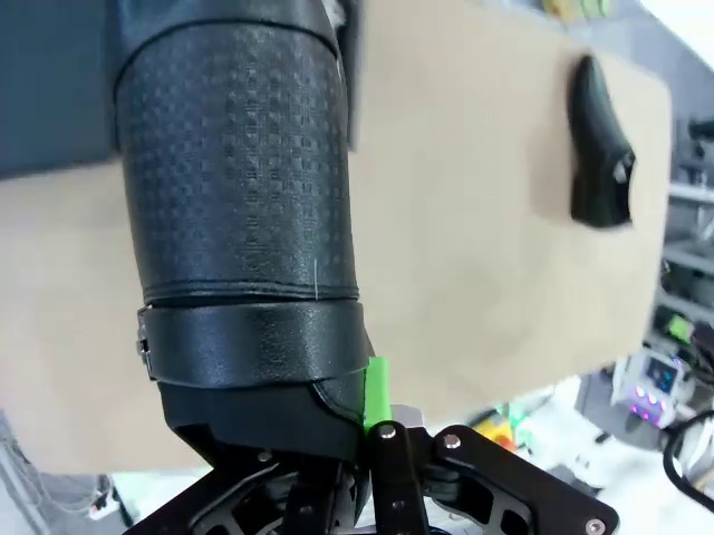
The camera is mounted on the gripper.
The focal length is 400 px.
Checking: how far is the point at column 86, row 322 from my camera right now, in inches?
It's about 15.0 in away.
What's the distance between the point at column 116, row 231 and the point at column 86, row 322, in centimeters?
I get 11.3 cm.
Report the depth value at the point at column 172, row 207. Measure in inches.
About 3.4 in from the camera.
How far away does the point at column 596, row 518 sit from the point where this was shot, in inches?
The point at column 596, row 518 sits about 2.5 in away.
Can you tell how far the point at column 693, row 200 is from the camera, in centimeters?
Depth: 203.0 cm.
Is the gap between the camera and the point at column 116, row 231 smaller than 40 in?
yes
